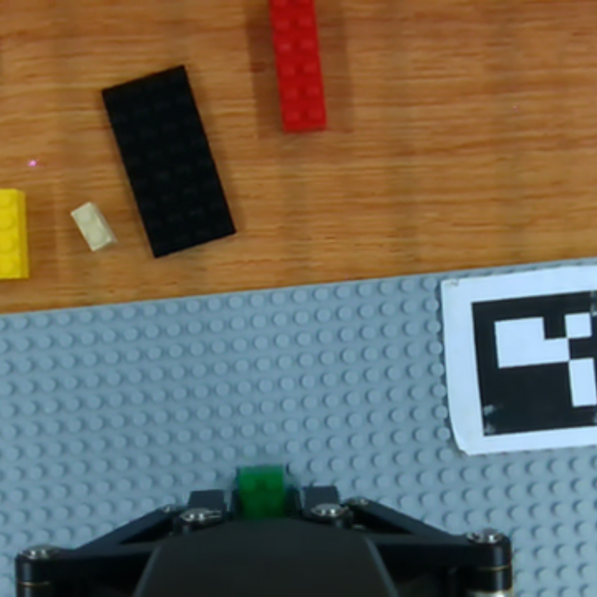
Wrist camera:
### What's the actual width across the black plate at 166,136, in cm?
3.2

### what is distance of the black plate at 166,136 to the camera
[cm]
27.4

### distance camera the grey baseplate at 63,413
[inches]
11.0

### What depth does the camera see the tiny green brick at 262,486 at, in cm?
26.7

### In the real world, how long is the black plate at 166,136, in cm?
6.4

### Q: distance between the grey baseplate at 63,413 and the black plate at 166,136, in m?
0.110

